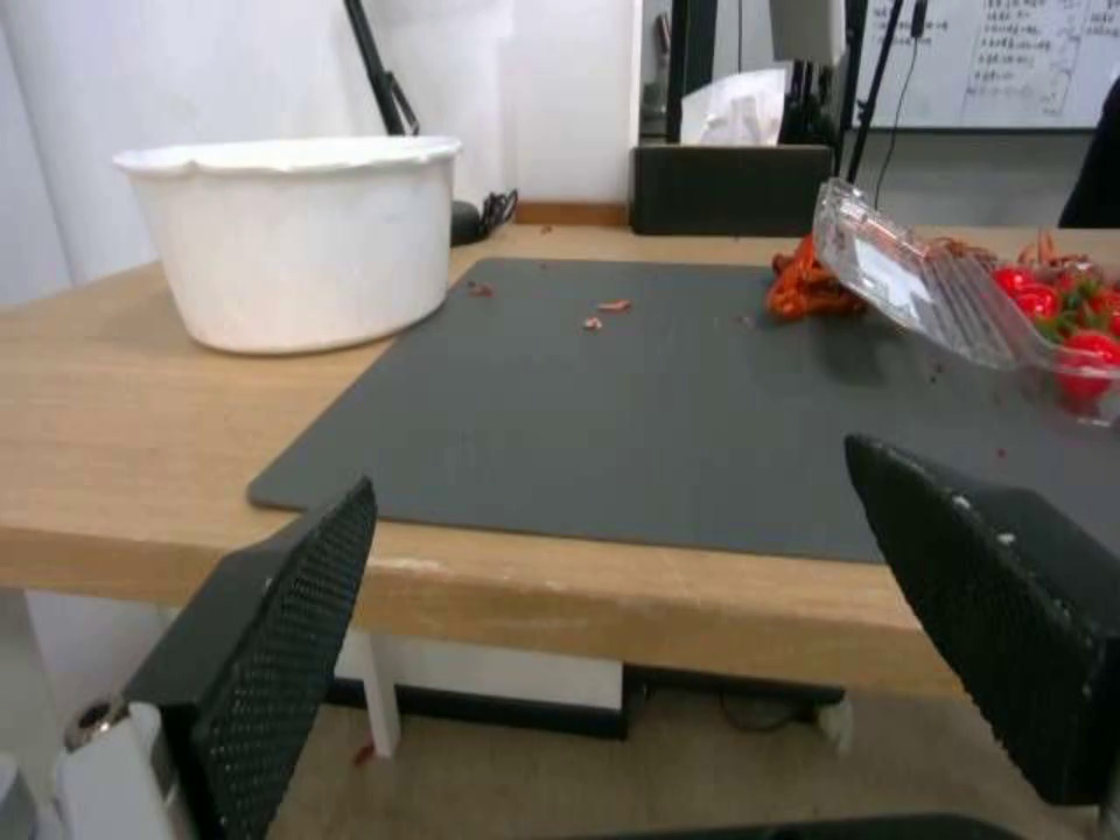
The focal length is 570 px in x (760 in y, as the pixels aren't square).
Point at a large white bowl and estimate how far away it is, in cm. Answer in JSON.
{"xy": [301, 246], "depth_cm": 35.2}
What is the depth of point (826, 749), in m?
1.092
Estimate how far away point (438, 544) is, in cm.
22.8
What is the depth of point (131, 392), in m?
0.349
